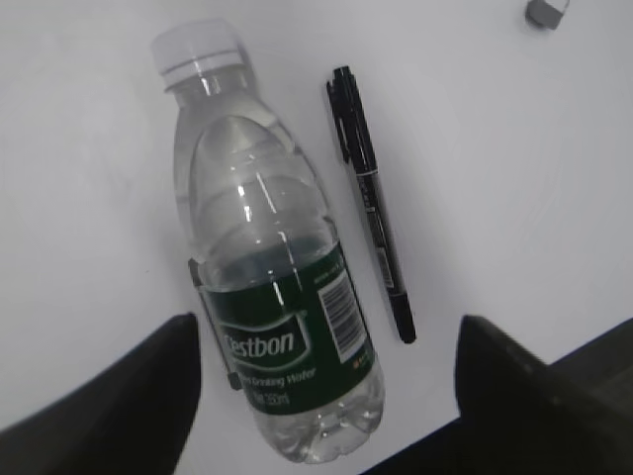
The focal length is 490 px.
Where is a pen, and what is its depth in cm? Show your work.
Pixel: (352, 133)
Edge pixels: (337, 69), (405, 342)
Apparent span = √((405 - 337)² + (342 - 69)²) = 281 px
Physical span ≈ 13.7 cm
Depth = focal length × physical span / apparent span = 490 × 13.7 / 281 = 23.9 cm
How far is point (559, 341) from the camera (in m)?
0.27
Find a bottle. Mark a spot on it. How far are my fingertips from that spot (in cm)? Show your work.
Where the fingertips would meet: pixel (327, 364), depth ≈ 12.0 cm
Bottle: pixel (260, 230), depth ≈ 17.6 cm
Ahead = object depth - fingertip depth = 17.6 - 12.0 = 5.6 cm
Right of the fingertips ≈ -2.3 cm
Down from the fingertips ≈ -3.2 cm
Straight-line distance = √(ahead² + right² + down²) = √(5.6² + (-2.3)² + (-3.2)²) = 6.8 cm
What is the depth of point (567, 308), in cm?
27.1
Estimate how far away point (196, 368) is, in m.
0.12
